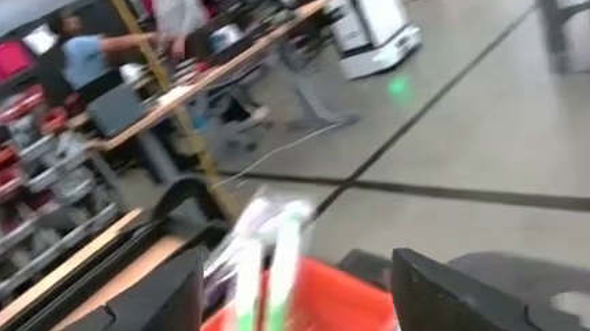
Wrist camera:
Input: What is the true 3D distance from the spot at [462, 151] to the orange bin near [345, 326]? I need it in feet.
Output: My estimate is 6.5 feet.
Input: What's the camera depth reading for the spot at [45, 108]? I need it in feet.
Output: I'd say 6.3 feet.
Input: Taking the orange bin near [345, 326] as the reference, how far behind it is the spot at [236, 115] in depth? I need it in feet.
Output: 10.8 feet more distance.
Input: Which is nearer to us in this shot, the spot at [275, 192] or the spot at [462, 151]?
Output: The spot at [462, 151].
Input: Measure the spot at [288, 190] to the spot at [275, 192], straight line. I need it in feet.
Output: 0.3 feet
